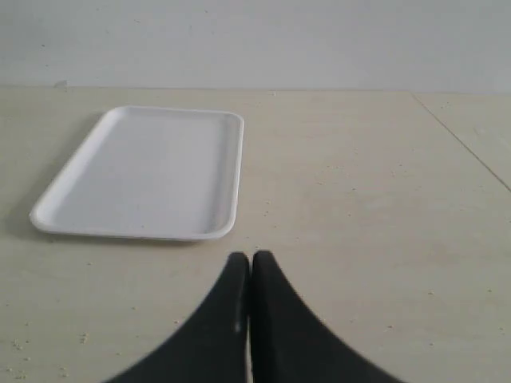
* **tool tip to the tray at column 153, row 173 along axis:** 33.0cm
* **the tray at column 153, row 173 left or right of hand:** left
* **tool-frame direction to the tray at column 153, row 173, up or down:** down
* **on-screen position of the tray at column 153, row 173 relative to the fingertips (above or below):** above
